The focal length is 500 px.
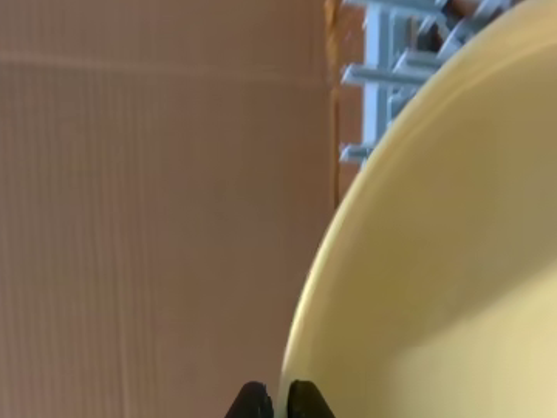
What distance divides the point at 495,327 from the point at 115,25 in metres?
0.399

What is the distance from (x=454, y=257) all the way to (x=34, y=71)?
14.92 inches

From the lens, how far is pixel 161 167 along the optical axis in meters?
0.439

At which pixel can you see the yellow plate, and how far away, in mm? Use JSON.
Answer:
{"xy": [546, 260], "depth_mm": 110}

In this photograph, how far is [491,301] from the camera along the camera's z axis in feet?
0.359

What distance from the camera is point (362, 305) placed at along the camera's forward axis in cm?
10.2

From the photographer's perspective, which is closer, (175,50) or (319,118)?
(175,50)

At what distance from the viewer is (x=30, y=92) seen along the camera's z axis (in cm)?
38.7

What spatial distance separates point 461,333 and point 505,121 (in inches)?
1.81

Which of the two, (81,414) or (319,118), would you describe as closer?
(81,414)

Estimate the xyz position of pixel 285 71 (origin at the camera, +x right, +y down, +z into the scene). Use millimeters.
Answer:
(6, -133, 495)

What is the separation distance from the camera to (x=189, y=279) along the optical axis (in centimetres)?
45.3

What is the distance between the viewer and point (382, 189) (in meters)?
0.101

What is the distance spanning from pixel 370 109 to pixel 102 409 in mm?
340

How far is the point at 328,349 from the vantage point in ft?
0.322

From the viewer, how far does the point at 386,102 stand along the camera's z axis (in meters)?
0.419

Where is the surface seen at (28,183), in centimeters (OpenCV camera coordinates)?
(-19.5, -2.0, 38.8)

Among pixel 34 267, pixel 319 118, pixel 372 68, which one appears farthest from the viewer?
pixel 319 118
